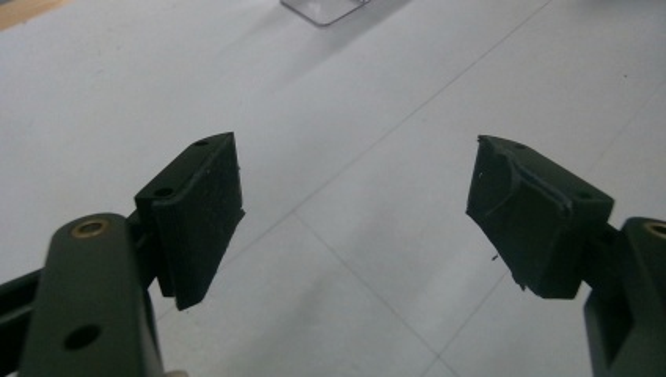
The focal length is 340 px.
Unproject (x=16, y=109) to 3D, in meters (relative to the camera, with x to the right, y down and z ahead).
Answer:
(-0.211, -0.053, 0.225)

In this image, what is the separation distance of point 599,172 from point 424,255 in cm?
10.5

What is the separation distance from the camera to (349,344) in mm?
140

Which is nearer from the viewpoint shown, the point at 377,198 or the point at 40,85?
the point at 377,198

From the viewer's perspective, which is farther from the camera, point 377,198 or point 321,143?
point 321,143

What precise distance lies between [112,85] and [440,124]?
0.220m

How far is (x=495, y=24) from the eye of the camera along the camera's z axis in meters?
0.245

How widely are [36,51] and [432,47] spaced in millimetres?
296

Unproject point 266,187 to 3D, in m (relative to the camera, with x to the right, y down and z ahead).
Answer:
(-0.036, -0.001, 0.183)

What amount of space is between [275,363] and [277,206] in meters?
0.073

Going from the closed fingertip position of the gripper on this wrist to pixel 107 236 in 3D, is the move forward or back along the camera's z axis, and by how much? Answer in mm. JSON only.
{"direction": "back", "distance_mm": 39}

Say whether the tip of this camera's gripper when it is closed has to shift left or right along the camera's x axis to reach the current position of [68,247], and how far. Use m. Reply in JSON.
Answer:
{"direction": "left", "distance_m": 0.056}

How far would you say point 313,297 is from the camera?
151mm

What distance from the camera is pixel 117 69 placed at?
0.242 metres

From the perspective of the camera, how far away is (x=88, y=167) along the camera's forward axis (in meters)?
0.196

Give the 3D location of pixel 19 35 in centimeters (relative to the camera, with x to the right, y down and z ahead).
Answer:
(-25.0, -12.3, 27.1)

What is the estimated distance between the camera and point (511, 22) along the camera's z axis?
0.245 metres

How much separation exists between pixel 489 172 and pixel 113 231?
97 millimetres

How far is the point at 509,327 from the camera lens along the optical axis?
0.458 ft

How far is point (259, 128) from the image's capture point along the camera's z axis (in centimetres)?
20.5

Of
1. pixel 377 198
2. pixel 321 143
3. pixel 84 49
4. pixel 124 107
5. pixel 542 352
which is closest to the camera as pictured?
pixel 542 352

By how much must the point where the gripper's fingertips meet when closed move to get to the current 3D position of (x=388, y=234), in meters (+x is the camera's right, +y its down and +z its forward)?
(0.022, 0.027, 0.057)

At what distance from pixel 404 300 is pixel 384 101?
121 millimetres

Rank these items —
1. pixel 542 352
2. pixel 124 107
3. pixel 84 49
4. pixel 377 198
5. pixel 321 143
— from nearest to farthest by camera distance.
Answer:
pixel 542 352, pixel 377 198, pixel 321 143, pixel 124 107, pixel 84 49

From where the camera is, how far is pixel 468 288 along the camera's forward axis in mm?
149

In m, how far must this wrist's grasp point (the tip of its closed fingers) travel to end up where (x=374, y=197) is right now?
0.071

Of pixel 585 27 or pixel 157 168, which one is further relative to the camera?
pixel 585 27
